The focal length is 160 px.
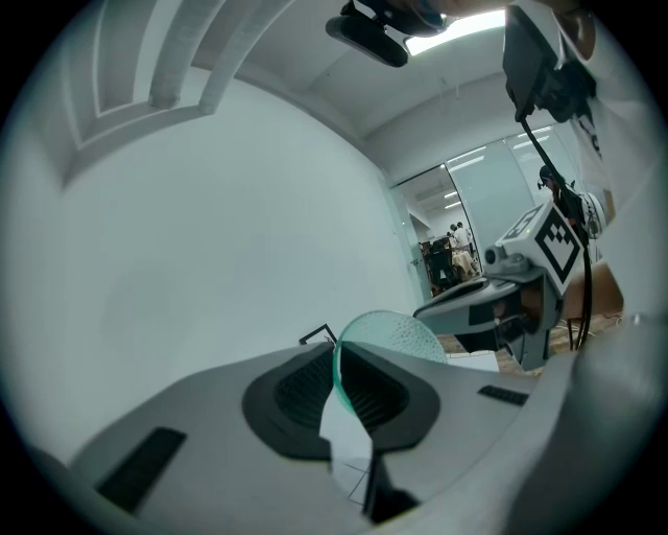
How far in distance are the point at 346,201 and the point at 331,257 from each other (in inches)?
19.24

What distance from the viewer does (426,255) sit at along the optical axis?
2.184 meters

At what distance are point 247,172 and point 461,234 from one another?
11.106 ft

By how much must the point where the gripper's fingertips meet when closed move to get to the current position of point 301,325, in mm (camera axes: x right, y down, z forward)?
(-126, 169, 453)

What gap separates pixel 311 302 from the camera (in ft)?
2.051

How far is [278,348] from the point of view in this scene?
475mm

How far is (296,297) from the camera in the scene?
23.03 inches

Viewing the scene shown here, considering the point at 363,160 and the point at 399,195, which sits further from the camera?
the point at 399,195

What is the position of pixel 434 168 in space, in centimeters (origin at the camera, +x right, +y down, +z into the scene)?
(127.8, -122.3, 159.1)

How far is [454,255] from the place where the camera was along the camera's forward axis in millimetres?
2331

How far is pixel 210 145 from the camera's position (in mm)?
435

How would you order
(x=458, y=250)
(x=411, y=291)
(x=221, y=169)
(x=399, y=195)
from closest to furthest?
(x=221, y=169)
(x=411, y=291)
(x=399, y=195)
(x=458, y=250)

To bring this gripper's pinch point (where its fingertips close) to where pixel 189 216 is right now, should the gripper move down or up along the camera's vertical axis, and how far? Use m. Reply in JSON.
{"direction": "up", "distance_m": 0.202}

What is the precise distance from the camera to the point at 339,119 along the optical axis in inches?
62.27

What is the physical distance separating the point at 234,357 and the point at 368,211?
1.285m

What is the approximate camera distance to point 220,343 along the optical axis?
35.8 cm

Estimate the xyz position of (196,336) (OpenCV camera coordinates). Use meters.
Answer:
(-0.356, 0.186, 0.317)

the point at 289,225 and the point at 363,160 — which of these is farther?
the point at 363,160

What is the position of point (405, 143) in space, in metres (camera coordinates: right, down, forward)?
(0.952, -1.605, 1.652)

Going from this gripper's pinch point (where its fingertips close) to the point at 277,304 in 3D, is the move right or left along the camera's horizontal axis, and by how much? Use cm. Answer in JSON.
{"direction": "left", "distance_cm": 20.0}

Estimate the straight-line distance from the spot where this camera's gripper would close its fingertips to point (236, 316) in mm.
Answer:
432

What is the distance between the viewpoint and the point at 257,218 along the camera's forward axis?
0.543 metres

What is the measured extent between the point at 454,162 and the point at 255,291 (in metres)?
2.468

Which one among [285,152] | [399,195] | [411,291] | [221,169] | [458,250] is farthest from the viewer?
[458,250]

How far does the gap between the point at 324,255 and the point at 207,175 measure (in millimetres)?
583

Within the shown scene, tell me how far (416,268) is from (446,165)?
1.387 meters

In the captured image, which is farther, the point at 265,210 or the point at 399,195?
the point at 399,195
